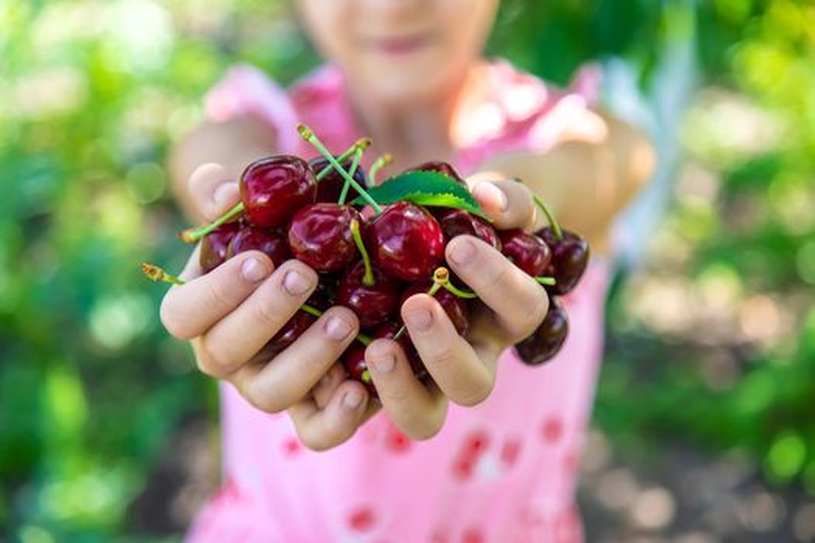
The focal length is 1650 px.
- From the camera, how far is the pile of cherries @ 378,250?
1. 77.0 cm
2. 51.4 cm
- 2. 51.4 cm
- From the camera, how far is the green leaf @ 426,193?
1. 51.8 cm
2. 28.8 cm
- 1. 51.8 cm
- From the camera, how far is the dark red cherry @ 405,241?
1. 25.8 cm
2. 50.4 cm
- 2. 50.4 cm
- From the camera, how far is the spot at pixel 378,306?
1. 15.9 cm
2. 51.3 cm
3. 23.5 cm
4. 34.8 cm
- 2. 51.3 cm
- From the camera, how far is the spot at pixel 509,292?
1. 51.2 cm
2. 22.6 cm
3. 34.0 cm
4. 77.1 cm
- 1. 51.2 cm
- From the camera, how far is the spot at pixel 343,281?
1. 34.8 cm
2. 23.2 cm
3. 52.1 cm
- 3. 52.1 cm
